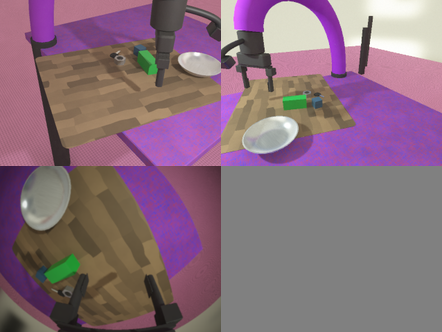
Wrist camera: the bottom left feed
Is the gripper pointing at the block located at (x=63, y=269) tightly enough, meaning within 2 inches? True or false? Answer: false
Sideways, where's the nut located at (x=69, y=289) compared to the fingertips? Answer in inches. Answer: Roughly 4.9 inches left.
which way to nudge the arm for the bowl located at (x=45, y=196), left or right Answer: The answer is left.
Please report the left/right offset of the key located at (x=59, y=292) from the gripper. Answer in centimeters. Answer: That's 17.6 centimeters left.
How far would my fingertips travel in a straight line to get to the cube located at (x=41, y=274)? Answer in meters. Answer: 0.194 meters, roughly.
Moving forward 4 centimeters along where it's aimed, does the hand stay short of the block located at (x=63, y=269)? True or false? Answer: false
